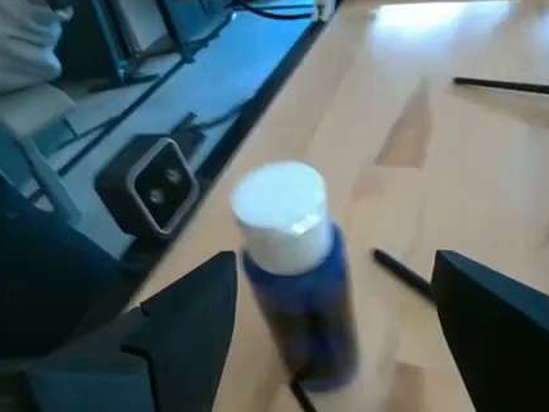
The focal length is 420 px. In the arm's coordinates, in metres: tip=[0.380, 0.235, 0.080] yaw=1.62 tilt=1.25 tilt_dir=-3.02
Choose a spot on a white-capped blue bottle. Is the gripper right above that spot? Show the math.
White-capped blue bottle: at (295, 266)
Going straight down, the gripper lands at: (372, 408)
Error right in the image ~ -0.014 m
Error up in the image ~ 0.007 m
Image right, in the arm's axes = (cos(yaw), sin(yaw)) = (cos(1.62), sin(1.62)) = (-0.049, 0.999)
Image up, in the arm's axes = (-sin(yaw), cos(yaw)) = (-0.999, -0.049)
Move = error right * image right + error up * image up = -0.014 * (-0.049, 0.999) + 0.007 * (-0.999, -0.049) = (-0.006, -0.014) m
New position = tip + move = (0.380, 0.235) + (-0.006, -0.014) = (0.374, 0.221) m
Distance to move = sqrt((-0.006)**2 + (-0.014)**2) = 0.015 m
Lined up (within 0.02 m)? 0.015 < 0.02, so yes
